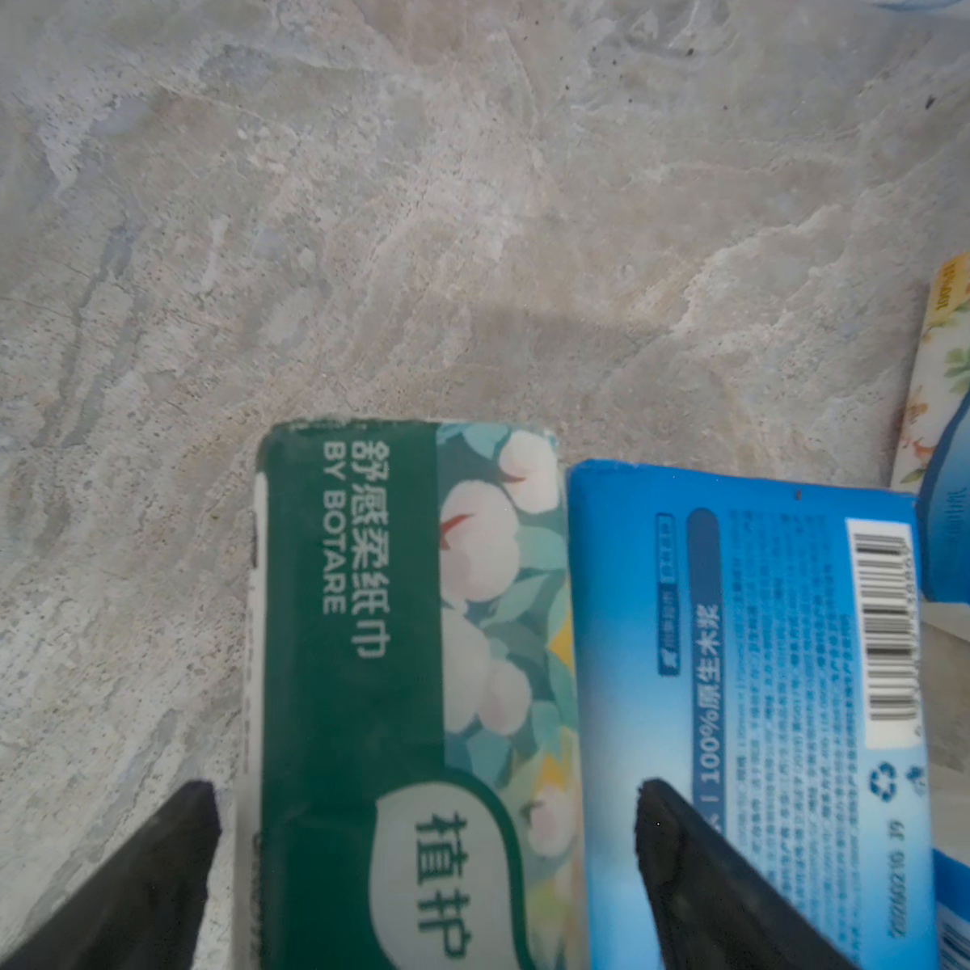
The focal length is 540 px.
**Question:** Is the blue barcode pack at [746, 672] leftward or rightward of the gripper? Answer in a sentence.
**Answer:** With the gripper as reference, the blue barcode pack at [746, 672] sits to the right.

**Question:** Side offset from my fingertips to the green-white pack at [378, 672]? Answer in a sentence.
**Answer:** Centering the tool tip on the green-white pack at [378, 672] calls for a sideways translation of 8 mm to the left.

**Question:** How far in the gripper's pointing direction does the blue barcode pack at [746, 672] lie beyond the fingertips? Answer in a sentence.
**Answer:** The gripper's remaining advance to be level with the blue barcode pack at [746, 672] is 23 mm.

